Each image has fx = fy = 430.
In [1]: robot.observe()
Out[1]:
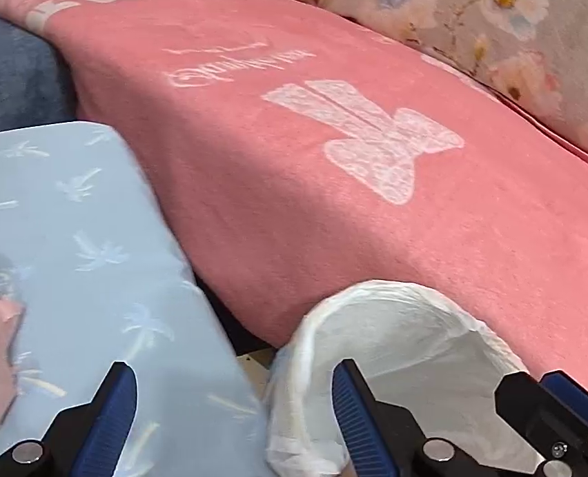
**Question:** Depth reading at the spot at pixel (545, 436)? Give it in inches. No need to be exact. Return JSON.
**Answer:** {"answer_in": 4}

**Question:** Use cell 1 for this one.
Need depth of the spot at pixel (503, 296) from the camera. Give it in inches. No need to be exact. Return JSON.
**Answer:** {"answer_in": 15}

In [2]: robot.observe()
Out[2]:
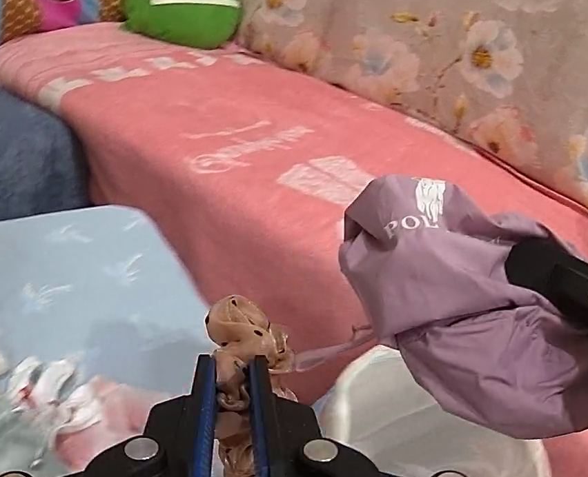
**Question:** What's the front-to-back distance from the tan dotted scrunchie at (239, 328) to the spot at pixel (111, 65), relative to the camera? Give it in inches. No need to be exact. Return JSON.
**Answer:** {"answer_in": 26}

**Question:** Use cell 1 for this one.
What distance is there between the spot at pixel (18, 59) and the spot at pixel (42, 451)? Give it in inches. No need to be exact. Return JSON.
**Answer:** {"answer_in": 29}

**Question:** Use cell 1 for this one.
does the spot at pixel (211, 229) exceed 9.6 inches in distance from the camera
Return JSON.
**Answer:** {"answer": true}

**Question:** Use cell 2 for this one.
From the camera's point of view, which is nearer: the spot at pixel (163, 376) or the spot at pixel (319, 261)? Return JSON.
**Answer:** {"answer": "spot at pixel (163, 376)"}

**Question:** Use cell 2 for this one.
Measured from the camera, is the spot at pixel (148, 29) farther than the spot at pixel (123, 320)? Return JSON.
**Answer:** {"answer": true}

